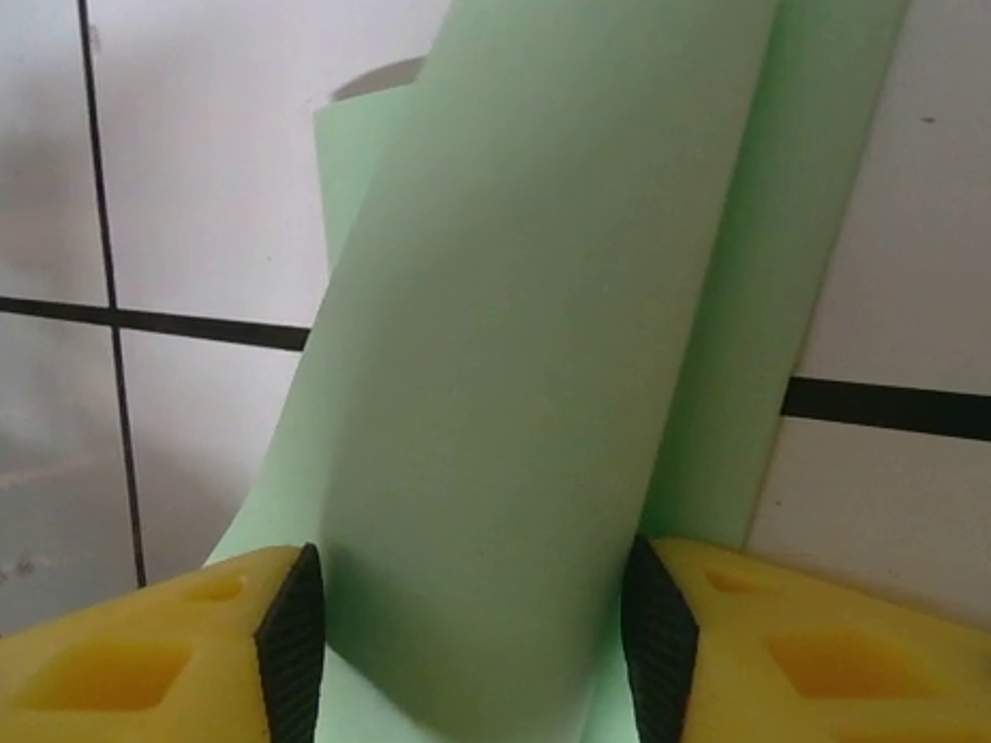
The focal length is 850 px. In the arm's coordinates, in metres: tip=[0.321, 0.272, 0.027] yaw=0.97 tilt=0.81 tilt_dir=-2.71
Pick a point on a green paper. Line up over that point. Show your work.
Green paper: at (463, 457)
Spot straight below the gripper: (474, 586)
Error right in the picture ≈ 0.001 m
Error up in the picture ≈ 0.015 m
Picture right, in the arm's axes = (cos(yaw), sin(yaw)) = (cos(0.97), sin(0.97)) = (0.565, 0.825)
Picture up, in the arm's axes = (-sin(yaw), cos(yaw)) = (-0.825, 0.565)
Move = error right * picture right + error up * picture up = 0.001 * (0.565, 0.825) + 0.015 * (-0.825, 0.565) = (-0.012, 0.009) m
New position = tip + move = (0.321, 0.272) + (-0.012, 0.009) = (0.309, 0.281) m
Distance to move = sqrt((-0.012)^2 + 0.009^2) = 0.015 m
Lined up before moving (within 0.02 m)? 0.015 < 0.02, so yes
